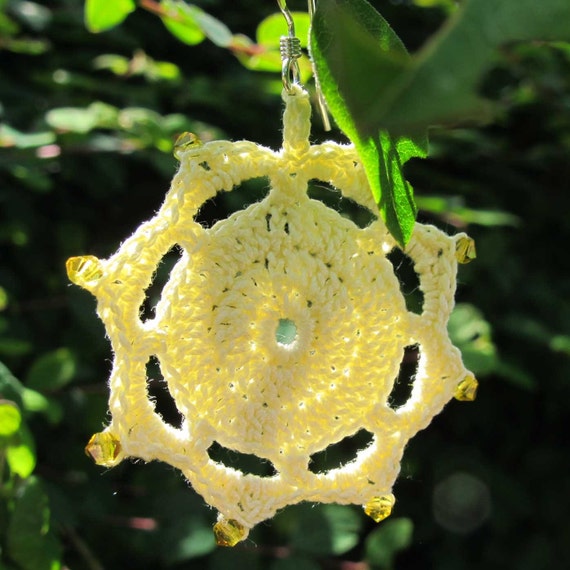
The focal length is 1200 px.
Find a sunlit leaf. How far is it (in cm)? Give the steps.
Position in the image: (83, 117)
Endpoints: (46, 120), (117, 115)
Apparent span = sqrt((117 - 46)^2 + (120 - 115)^2) = 71 px
Actual span ≈ 1.2 cm
Depth = focal length * actual span / apparent span = 1200 * 1.2 / 71 = 20.3 cm
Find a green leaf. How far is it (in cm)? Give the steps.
Position in the image: (473, 339)
Endpoints: (458, 304), (488, 373)
Apparent span = sqrt((488 - 458)^2 + (373 - 304)^2) = 75 px
Actual span ≈ 1.3 cm
Depth = focal length * actual span / apparent span = 1200 * 1.3 / 75 = 20.8 cm
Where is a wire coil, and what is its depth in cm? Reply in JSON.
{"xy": [290, 60], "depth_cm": 14.3}
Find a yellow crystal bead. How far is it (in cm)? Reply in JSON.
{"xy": [103, 449], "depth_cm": 13.7}
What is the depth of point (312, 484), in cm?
14.5
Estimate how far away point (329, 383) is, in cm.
14.9
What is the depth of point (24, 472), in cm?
16.5
